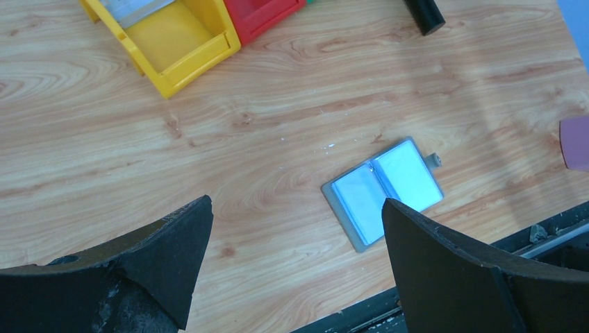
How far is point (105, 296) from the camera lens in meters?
0.07

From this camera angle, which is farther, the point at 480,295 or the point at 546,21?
the point at 546,21

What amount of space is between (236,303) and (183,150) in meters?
0.20

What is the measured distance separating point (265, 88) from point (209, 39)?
0.10 meters

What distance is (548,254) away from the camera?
0.47m

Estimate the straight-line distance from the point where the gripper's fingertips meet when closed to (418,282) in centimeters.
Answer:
6.5

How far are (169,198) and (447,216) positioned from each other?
1.285 feet

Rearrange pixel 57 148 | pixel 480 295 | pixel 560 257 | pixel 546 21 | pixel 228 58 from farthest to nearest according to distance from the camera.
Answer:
pixel 546 21 → pixel 560 257 → pixel 228 58 → pixel 57 148 → pixel 480 295

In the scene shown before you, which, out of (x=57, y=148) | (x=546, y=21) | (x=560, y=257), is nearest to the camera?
(x=57, y=148)

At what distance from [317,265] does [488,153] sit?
0.34m

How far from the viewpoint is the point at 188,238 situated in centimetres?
11.6

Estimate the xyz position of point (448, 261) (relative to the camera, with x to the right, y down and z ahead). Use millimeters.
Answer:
(43, 27, 86)

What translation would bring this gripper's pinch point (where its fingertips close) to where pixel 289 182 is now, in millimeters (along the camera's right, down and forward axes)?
(-13, -1, 251)

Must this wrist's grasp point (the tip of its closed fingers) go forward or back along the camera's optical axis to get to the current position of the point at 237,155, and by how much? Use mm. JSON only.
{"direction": "forward", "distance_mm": 240}

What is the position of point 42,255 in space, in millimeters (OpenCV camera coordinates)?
(-275, 92, 317)

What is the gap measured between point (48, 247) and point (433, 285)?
1.275ft

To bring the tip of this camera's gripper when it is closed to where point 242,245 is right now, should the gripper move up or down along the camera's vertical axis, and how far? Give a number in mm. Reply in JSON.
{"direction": "down", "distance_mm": 77}

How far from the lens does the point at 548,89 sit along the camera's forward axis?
22.00 inches

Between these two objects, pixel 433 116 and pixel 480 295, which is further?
pixel 433 116

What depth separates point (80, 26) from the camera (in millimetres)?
372

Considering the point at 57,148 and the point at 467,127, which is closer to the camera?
the point at 57,148

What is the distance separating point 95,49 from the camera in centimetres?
37.1

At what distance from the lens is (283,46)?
1.433ft

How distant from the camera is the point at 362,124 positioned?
44.4 centimetres

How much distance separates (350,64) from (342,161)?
0.15 meters

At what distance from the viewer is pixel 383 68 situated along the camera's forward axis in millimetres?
473

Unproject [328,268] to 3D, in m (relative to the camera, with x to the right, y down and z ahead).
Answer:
(0.038, 0.129, 0.390)
